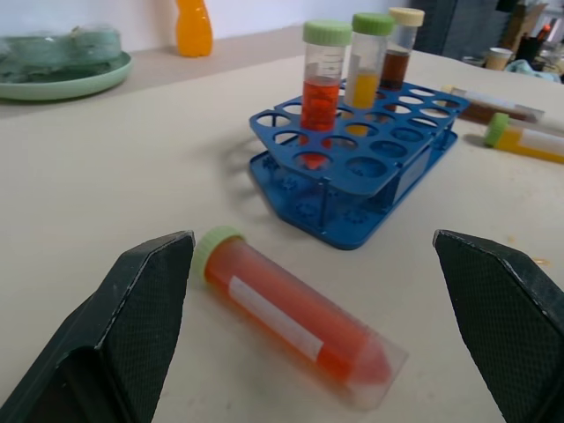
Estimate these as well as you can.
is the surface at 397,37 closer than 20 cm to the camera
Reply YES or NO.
NO.
